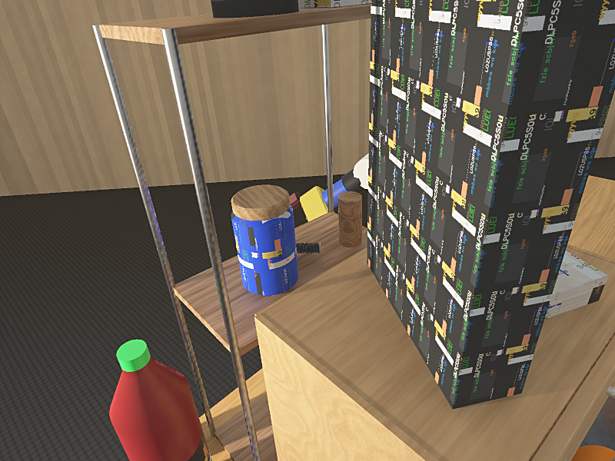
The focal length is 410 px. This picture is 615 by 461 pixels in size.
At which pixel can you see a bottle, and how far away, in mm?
(155, 409), 440 mm

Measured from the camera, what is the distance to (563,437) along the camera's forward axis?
27.3cm

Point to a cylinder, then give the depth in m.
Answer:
[350,219], 0.557 m

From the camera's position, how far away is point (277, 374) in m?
0.390

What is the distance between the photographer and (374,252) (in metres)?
0.408

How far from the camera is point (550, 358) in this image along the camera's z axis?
32.0 centimetres

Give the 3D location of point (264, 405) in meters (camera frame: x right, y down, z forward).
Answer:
(-0.075, 0.302, 0.715)

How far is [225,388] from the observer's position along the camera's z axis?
1589mm

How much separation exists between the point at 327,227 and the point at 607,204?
1.096 metres

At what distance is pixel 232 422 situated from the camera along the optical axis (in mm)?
690

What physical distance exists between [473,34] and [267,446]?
64.3 centimetres

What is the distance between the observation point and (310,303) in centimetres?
39.1

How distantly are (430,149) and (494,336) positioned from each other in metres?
0.124

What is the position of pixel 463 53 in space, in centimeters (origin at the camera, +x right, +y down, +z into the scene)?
(7.9, -8.9, 20.9)

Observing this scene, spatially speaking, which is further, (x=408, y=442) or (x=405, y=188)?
(x=405, y=188)

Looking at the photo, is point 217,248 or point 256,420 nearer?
point 217,248

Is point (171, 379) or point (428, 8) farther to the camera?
point (171, 379)

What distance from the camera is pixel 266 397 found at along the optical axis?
2.389 feet

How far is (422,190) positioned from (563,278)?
176mm

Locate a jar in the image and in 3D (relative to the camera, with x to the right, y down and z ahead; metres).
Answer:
(265, 239), at (-0.046, 0.010, 0.451)
